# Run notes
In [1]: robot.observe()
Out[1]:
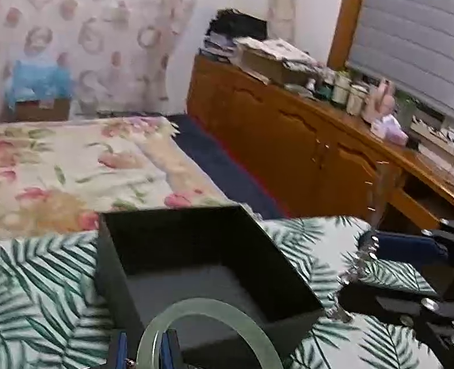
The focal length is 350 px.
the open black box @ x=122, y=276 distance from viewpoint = 0.2 m
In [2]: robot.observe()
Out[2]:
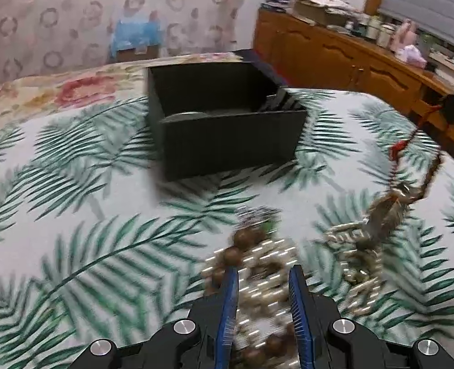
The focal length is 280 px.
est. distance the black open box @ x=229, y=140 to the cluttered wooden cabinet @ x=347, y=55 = 1.5 m
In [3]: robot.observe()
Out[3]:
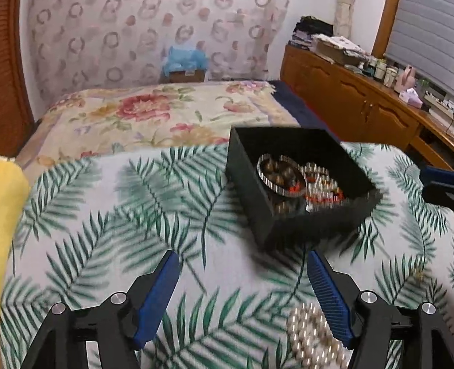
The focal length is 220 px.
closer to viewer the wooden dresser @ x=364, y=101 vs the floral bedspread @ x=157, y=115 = The floral bedspread
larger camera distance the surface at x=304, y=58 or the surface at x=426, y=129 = The surface at x=304, y=58
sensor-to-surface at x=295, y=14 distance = 1.6 m
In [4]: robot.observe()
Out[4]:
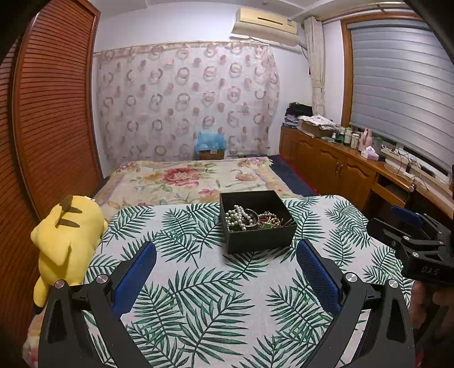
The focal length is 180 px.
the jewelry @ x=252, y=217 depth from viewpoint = 0.4 m
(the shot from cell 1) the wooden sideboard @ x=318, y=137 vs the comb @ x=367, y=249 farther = The wooden sideboard
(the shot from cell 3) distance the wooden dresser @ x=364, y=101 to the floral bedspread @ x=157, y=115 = 1.3 m
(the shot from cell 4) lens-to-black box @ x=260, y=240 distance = 0.3 m
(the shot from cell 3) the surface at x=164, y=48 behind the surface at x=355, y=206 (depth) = 1.4 m
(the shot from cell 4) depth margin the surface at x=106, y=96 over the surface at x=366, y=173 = 0.4 m
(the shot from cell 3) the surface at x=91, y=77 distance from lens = 1.5 m
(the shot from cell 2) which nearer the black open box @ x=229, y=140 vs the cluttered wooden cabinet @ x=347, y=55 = The black open box
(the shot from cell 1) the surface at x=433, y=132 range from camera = 1.5 m
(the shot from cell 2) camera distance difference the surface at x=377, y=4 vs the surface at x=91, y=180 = 1.2 m
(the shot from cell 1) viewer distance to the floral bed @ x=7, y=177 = 0.8 m
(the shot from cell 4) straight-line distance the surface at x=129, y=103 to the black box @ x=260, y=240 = 2.1 m
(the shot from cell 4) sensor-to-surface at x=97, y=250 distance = 0.3 m
